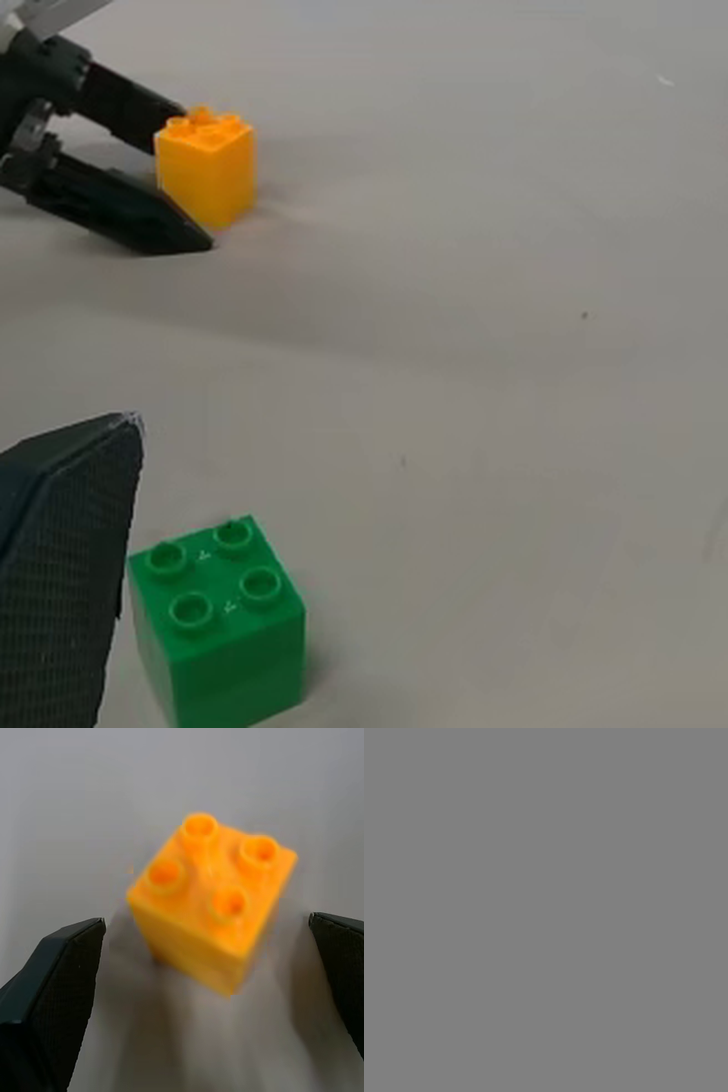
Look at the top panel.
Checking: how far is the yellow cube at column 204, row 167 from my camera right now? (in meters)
Approx. 0.354 m.

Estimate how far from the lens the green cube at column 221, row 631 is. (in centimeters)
Approx. 17.8 cm.

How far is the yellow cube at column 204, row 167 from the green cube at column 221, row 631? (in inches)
Approx. 8.7 in.

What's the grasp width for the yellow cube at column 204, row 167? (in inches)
Approx. 1.6 in.

